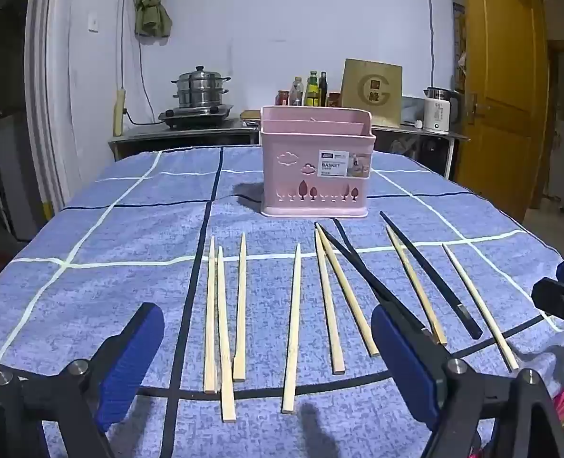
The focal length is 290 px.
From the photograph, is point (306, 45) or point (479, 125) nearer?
point (479, 125)

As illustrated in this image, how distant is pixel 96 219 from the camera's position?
14.18 inches

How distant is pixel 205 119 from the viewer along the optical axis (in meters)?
1.255

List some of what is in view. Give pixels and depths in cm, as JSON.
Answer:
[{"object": "black chopstick", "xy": [361, 269], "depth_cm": 27.9}]

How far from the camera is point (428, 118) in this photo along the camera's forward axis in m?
1.294

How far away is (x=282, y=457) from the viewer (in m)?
0.119

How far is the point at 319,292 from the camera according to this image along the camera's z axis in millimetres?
249

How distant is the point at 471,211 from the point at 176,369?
472mm

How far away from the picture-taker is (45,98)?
0.798 meters

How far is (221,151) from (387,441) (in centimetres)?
66.9

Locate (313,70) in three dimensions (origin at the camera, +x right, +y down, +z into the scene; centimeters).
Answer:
(19.4, -94.4, 155.2)

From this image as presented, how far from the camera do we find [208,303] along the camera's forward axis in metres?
0.229

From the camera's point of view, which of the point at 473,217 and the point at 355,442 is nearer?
the point at 355,442

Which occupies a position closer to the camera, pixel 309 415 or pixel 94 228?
pixel 309 415

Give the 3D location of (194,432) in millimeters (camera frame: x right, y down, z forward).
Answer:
(-47, 114, 129)

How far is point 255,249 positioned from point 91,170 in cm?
117.7

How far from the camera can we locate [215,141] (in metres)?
1.366

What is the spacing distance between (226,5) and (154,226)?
1.678 m
